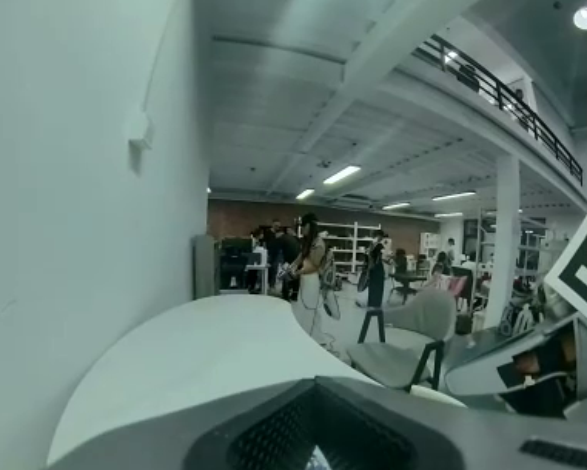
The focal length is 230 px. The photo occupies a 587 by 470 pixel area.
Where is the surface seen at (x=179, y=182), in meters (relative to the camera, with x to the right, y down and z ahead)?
(-0.624, -0.296, 1.223)

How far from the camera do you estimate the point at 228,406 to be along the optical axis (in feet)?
0.234

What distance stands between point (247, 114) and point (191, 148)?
161.5 cm

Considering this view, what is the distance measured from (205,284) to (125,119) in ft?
4.285

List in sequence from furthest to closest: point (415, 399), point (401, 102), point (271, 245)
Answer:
point (271, 245) > point (401, 102) > point (415, 399)

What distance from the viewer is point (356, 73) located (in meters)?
1.643

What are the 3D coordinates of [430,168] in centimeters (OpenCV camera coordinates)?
(263.3, -135.6, 407.0)

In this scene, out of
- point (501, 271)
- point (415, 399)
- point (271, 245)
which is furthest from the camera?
point (271, 245)

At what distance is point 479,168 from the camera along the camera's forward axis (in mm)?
3664

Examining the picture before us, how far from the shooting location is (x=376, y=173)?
464.1cm

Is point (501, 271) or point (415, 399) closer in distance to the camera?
point (415, 399)

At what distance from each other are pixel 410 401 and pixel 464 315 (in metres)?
4.038

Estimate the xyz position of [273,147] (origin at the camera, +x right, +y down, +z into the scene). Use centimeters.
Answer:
(-33.9, -146.2, 380.3)

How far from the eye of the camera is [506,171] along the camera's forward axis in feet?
8.057

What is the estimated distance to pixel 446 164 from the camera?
377.5 cm

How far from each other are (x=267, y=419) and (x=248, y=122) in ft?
11.098

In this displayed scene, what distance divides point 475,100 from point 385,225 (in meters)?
3.320

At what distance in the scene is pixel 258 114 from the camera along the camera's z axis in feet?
9.233

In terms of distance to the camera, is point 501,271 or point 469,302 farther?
point 469,302

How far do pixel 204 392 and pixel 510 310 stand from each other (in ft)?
11.351

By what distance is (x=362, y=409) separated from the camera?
0.066m

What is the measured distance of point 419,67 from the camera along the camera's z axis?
1.820 metres
